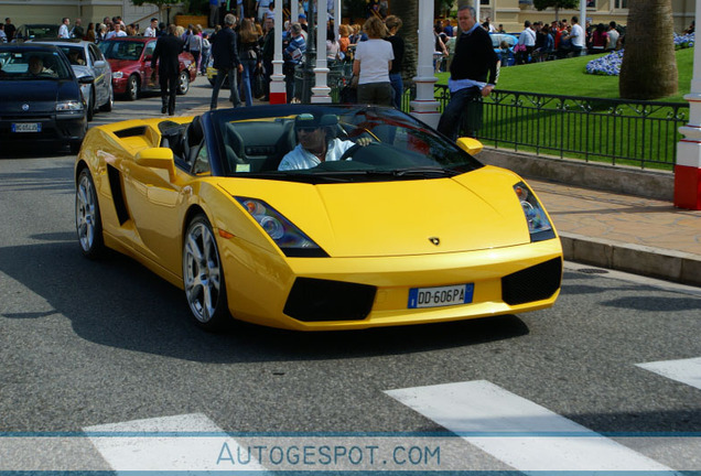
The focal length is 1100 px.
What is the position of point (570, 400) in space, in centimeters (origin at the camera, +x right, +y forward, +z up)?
(99, 496, -73)

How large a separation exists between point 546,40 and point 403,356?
36468mm

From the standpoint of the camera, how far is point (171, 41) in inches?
920

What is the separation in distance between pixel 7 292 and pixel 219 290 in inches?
84.7

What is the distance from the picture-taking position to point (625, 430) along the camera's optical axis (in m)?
4.55

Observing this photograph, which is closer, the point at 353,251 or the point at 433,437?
the point at 433,437

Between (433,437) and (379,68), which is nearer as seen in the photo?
(433,437)

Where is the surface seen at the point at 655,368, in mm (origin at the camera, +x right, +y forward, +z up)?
(1534, 5539, -657)

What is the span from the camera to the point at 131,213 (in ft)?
25.1

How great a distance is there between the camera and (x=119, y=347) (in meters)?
5.93

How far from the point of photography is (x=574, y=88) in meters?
19.4

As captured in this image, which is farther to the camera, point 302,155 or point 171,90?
point 171,90

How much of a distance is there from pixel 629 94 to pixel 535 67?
8717 mm

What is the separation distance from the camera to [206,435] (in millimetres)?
4469

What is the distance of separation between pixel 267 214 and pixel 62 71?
43.2ft

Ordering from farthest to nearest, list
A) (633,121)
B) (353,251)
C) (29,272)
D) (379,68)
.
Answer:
1. (379,68)
2. (633,121)
3. (29,272)
4. (353,251)

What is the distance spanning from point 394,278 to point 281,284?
1.86 feet

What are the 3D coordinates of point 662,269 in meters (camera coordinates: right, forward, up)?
(2.34, 8.23, -0.23)

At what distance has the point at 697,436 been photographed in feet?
14.7

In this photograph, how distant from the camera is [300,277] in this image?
5.50 metres

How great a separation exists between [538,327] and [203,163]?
7.35 feet

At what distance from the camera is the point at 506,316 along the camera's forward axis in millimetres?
6637

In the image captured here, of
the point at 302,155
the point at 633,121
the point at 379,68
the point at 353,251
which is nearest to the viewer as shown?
the point at 353,251
